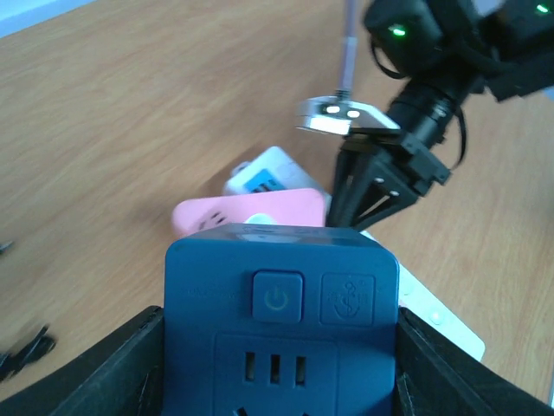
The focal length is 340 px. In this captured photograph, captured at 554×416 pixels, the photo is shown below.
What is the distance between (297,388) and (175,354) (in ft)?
0.104

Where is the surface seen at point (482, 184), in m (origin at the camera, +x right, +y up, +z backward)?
(0.302, 0.031, -0.487)

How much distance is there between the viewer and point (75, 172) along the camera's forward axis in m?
0.319

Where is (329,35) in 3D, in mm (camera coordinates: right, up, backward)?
(86, 263, -523)

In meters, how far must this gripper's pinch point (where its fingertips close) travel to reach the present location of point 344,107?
0.226

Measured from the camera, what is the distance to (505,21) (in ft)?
0.848

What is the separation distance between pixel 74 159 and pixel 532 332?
1.789 feet

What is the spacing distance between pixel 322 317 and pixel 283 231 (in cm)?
3.8

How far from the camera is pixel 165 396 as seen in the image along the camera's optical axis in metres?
0.085

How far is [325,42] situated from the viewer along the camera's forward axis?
20.17 inches

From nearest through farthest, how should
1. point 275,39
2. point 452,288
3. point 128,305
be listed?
point 128,305, point 452,288, point 275,39

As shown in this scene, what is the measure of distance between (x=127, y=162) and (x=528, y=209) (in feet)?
1.793

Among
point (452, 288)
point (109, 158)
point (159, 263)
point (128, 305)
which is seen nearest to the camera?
point (128, 305)

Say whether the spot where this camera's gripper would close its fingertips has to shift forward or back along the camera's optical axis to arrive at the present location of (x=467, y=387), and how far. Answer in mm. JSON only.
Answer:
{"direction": "back", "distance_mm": 38}

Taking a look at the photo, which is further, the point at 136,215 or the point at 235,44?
the point at 235,44

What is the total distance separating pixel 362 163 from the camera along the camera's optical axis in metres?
0.298

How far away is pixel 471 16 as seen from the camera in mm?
255

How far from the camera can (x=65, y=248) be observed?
0.290 m

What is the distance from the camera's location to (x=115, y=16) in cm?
41.2

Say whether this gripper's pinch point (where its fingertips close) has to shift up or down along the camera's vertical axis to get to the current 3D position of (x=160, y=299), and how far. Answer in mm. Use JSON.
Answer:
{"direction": "down", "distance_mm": 48}

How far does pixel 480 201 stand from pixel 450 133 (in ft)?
0.379

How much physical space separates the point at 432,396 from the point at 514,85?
288 mm

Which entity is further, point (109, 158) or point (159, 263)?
point (109, 158)

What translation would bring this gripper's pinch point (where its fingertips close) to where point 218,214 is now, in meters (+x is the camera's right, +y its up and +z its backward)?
(-0.047, 0.026, -0.187)

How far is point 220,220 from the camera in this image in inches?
11.06

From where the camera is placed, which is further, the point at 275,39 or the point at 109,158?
the point at 275,39

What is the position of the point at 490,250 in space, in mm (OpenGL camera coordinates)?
(281, -59, -437)
